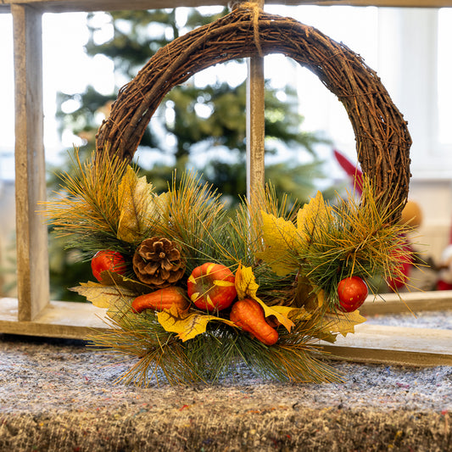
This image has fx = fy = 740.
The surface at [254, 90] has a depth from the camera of 34 inches.
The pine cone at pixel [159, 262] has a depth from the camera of 28 inches.
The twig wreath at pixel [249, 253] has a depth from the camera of 30 inches.
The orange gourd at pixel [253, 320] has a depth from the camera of 28 inches.
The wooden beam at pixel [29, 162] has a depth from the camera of 36 inches.
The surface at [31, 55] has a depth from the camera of 36 inches.
